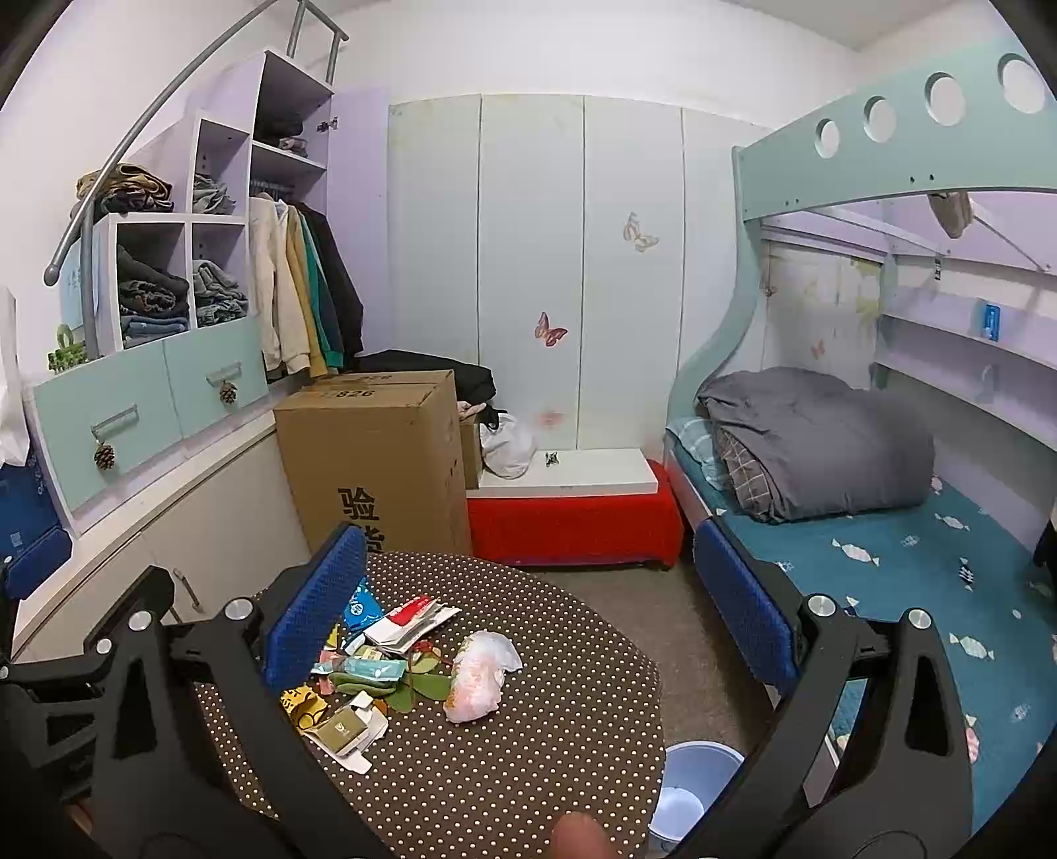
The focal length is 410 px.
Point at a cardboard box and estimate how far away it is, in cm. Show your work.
Pixel: (468, 427)
Opposite edges: (468, 417), (475, 488)
Span in the image = √((475 - 468)² + (488 - 417)²) = 71 px
True span ≈ 25.3 cm
Depth = focal length · true span / span in the image = 410 · 25.3 / 71 = 146.1 cm
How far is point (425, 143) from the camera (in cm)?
132.5
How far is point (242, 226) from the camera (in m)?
0.872
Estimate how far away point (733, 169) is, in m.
1.296
